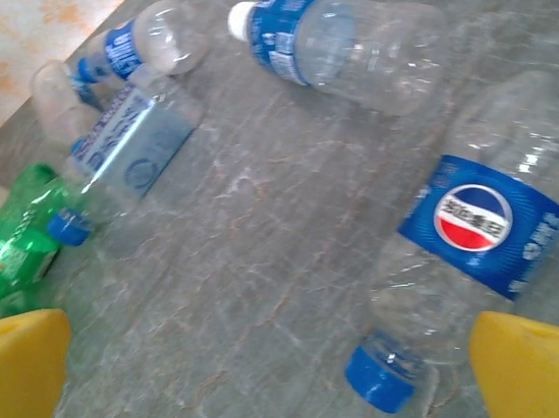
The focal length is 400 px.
**Question:** From which side of the photo should a sideways-moving cover start so that the white-capped bottle near [348, 38] stays visible longer than the red-and-blue label near [469, 247], right or left?
**Answer:** right

**Question:** If objects are stored in an array ordered by image column, with index 0 at the left, which gets index 0: the red-and-blue label near [469, 247] or the white-capped bottle near [348, 38]?
**Answer:** the white-capped bottle

